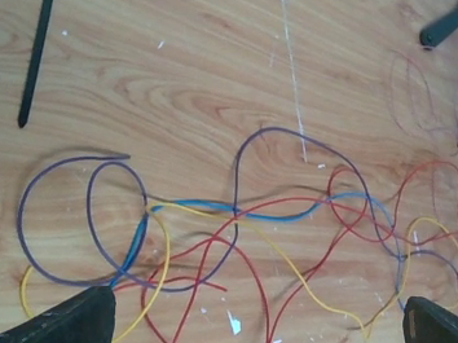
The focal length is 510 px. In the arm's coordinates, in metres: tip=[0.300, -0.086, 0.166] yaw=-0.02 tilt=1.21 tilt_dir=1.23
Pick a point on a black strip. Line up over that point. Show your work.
Black strip: at (48, 13)
Spot straight below the gripper: (65, 318)
Error right in the picture ~ -0.031 m
Error up in the picture ~ 0.164 m
Picture right, in the arm's axes = (cos(yaw), sin(yaw)) = (cos(-0.02), sin(-0.02)) = (1.000, -0.020)
Picture up, in the arm's axes = (-sin(yaw), cos(yaw)) = (0.020, 1.000)
Move = error right * picture right + error up * picture up = -0.031 * (1.000, -0.020) + 0.164 * (0.020, 1.000) = (-0.028, 0.165) m
Target = tip + move = (0.300, -0.086) + (-0.028, 0.165) = (0.272, 0.079) m
Distance to move = sqrt((-0.028)**2 + 0.165**2) = 0.167 m
Lined up before the move (within 0.02 m)? 0.167 >= 0.02, so no
